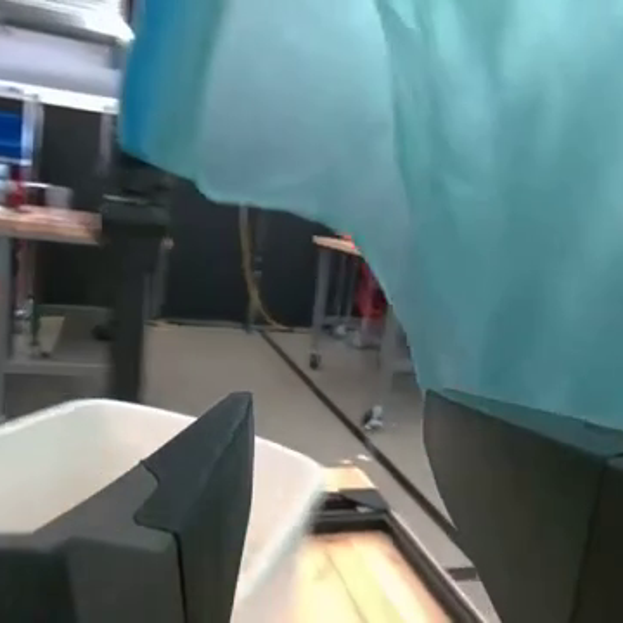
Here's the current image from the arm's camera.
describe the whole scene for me A gripper with two dark jaws is in the foreground, with a teal sheet of thin material hanging across the upper right. Below are a white container and a light wooden surface with a dark frame. Behind them is a workshop-like room with tables, a pale floor and a dark backdrop.
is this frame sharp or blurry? It's fairly soft and blurry, especially in the background.
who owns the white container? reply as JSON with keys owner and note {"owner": null, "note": "can't tell who owns it from the photo"}
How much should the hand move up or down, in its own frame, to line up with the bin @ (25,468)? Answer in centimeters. Jog 14.7 centimeters down.
